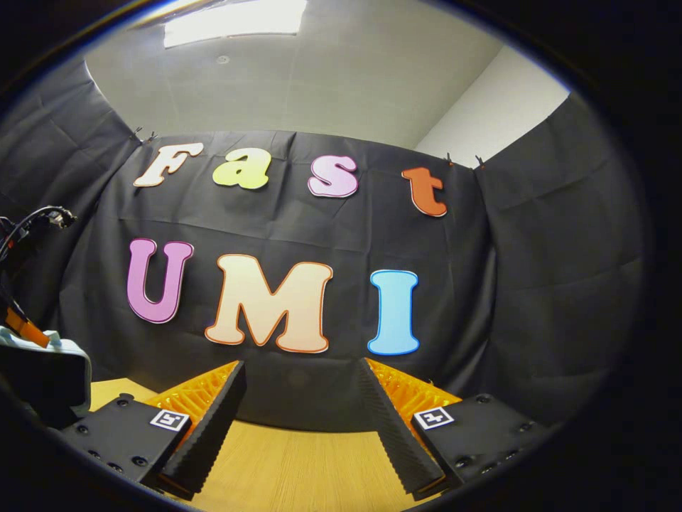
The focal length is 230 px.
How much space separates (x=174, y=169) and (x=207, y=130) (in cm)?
192.2

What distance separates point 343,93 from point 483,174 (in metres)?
1.551

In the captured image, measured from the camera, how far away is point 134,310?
494 mm

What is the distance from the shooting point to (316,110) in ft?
6.130

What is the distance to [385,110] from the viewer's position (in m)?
1.837

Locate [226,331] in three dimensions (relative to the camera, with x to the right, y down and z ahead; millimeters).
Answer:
(-324, 250, 563)

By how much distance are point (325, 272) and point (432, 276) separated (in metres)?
0.391

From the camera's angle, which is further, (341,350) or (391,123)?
(391,123)

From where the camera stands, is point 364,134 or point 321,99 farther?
point 364,134

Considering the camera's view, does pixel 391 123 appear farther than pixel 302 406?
Yes

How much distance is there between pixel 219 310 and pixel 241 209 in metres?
0.400

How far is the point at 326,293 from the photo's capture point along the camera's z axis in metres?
0.694

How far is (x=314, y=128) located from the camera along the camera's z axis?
6.995 ft

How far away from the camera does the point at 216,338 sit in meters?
0.548

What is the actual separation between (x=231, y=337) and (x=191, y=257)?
0.312m

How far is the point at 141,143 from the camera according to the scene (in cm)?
77.2

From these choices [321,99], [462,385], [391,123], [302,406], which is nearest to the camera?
[302,406]

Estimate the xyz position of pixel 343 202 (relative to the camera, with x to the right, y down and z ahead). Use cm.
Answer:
(1.4, -22.9, 84.0)

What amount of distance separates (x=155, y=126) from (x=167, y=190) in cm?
233.3

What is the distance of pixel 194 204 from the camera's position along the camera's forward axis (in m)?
0.686

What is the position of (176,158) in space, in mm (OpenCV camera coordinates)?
(-734, -528, 760)

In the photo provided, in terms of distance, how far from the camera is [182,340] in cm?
51.3

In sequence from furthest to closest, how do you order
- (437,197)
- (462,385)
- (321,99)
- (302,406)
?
(321,99) → (437,197) → (462,385) → (302,406)
